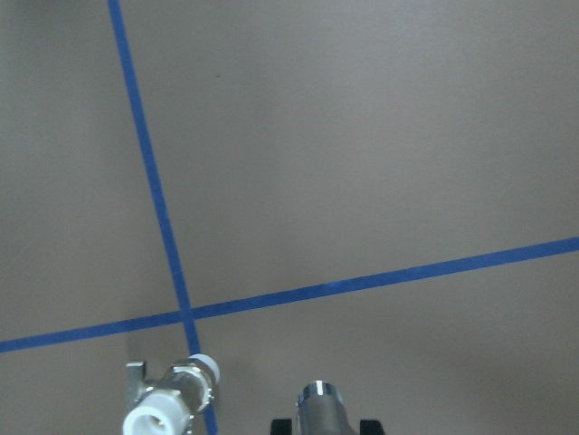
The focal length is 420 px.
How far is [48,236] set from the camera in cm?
36.3

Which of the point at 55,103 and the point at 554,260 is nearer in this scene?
the point at 554,260

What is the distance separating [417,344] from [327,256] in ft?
0.314

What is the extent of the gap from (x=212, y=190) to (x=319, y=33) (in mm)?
151

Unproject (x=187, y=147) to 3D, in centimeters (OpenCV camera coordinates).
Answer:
(-8.4, -5.6, 34.3)

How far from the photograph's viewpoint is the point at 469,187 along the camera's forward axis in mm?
313

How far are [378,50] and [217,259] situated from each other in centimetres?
20.7

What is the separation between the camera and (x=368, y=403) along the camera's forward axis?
0.327 metres

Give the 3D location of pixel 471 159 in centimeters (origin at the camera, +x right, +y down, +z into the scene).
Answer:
(13.6, -4.2, 31.2)

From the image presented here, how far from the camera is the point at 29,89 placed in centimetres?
36.3

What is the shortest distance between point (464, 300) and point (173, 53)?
303 millimetres

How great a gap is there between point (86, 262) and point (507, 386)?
352 millimetres

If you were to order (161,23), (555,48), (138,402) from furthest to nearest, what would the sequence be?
(161,23)
(555,48)
(138,402)

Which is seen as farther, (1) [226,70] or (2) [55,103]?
(2) [55,103]

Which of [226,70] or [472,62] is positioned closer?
[472,62]

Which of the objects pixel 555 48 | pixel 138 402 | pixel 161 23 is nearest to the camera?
pixel 138 402

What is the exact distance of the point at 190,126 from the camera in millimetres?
342

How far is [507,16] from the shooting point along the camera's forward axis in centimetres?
30.5

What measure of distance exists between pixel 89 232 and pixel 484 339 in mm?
331

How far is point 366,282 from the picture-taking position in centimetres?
32.5

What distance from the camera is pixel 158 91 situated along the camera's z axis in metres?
0.346

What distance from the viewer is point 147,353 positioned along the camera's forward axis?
13.89 inches

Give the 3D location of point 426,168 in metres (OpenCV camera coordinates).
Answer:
(0.104, -0.036, 0.317)
